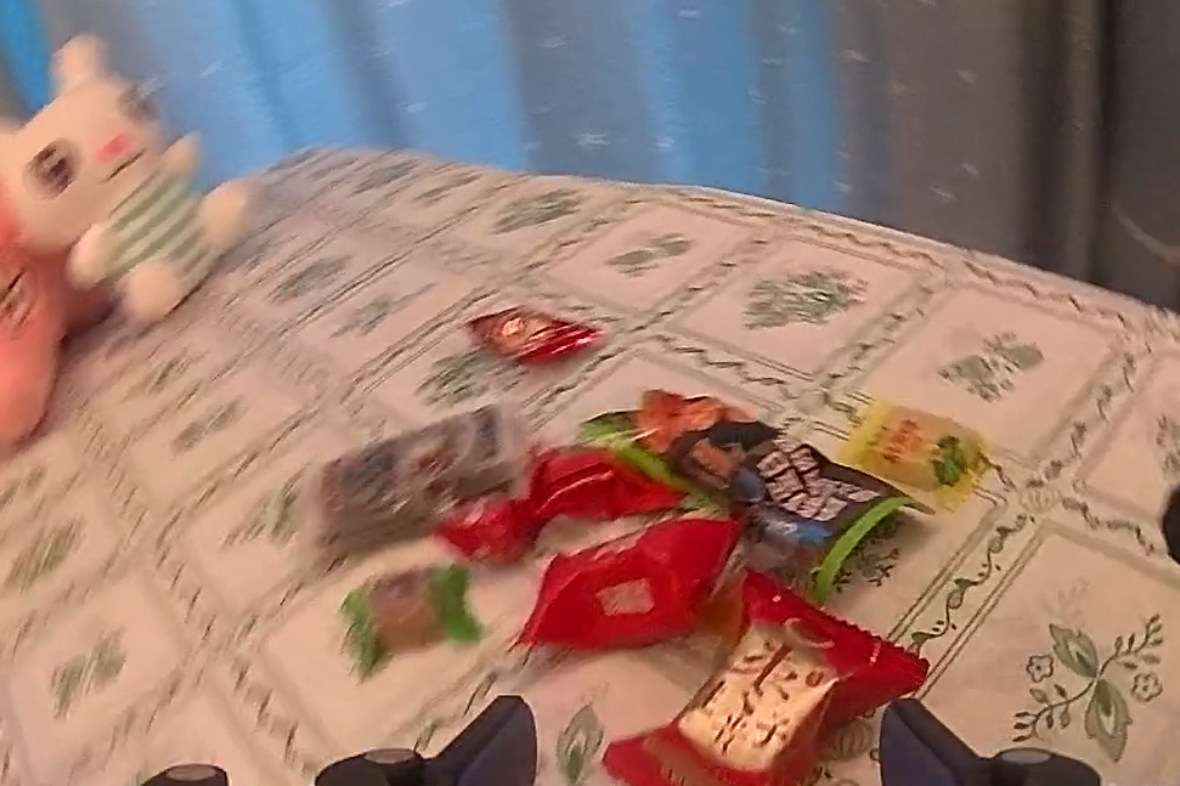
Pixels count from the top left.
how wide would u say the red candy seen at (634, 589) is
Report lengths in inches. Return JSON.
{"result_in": 1.1}
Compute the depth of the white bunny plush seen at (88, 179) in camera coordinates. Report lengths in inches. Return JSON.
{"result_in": 16.1}
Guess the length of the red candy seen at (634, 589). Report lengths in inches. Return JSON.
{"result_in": 2.2}
